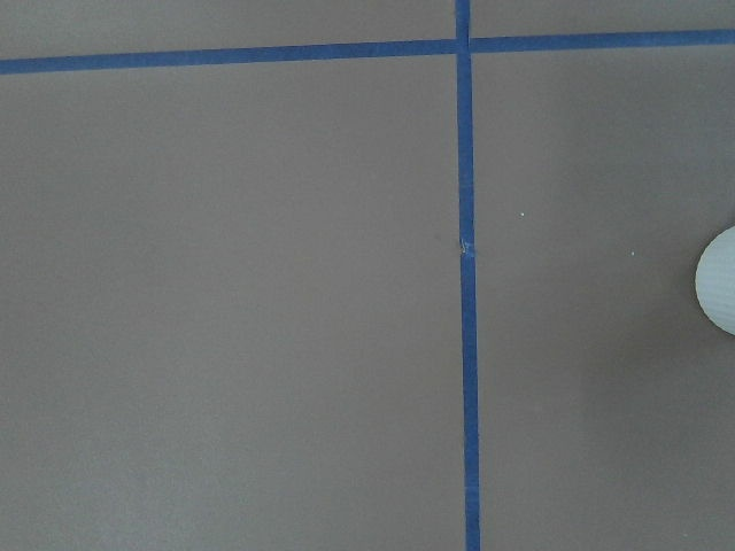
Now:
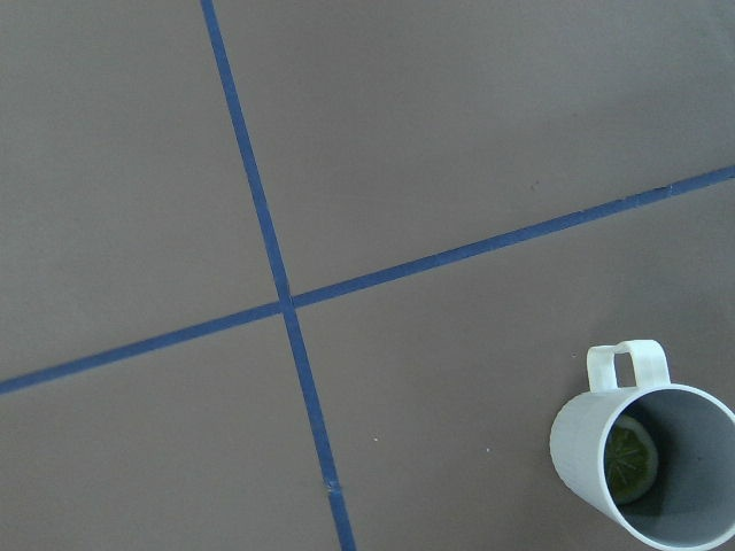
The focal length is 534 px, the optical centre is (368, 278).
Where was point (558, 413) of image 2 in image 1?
[716, 238]
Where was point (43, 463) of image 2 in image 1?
[171, 150]
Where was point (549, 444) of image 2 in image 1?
[697, 266]
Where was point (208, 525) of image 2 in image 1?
[332, 253]
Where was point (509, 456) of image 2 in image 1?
[652, 265]
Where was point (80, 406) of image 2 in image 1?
[219, 101]
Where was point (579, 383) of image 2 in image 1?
out of view
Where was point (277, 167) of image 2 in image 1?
out of view
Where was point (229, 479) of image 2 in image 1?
[362, 214]
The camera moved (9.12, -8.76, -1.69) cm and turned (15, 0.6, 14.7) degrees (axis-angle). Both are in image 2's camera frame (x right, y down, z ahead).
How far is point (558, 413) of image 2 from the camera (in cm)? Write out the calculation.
Same point in image 1: (716, 238)
Lens distortion: small
Corrected for the turn = (716, 238) rotated by (-15, -0.6, -14.7) degrees = (702, 291)
Disparity in x = 702 − 558 = 144 px
Pixels from centre = 702 − 368 = 334 px
Depth = (focal length × move right − pixels from centre × move ahead) ÷ disparity = (534 × 9.12 − 334 × (-1.69)) ÷ 144 = (4870.08 − (-564.46)) ÷ 144 = 5434.54 ÷ 144 = 37.7 cm
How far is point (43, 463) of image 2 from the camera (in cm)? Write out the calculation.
Same point in image 1: (171, 150)
Lens distortion: small
Corrected for the turn = (171, 150) rotated by (-15, -0.6, -14.7) degrees = (160, 344)
Disparity in y = 344 − 463 = -119 px
Pixels from centre = 344 − 278 = 66 px
Depth = (focal length × move down − pixels from centre × move ahead) ÷ disparity = (534 × (-8.76) − 66 × (-1.69)) ÷ (-119) = (-4677.84 − (-111.54)) ÷ (-119) = -4566.3 ÷ (-119) = 38.4 cm
